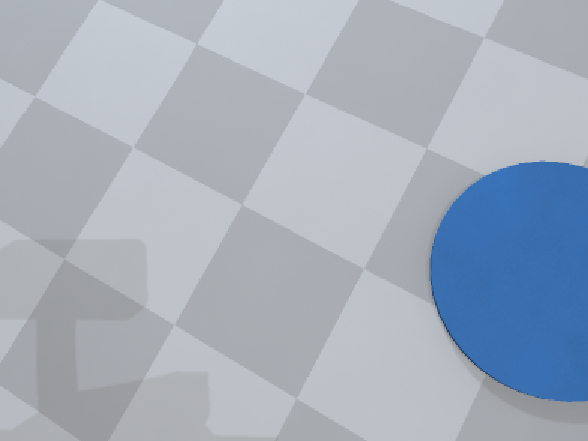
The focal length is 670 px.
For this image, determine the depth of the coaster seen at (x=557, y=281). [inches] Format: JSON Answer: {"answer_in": 10.5}
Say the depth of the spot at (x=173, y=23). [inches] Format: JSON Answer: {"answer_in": 12.1}
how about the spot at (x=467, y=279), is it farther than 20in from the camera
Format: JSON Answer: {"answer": false}
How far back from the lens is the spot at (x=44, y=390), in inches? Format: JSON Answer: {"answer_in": 10.8}
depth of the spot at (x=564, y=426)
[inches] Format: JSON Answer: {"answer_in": 10.2}
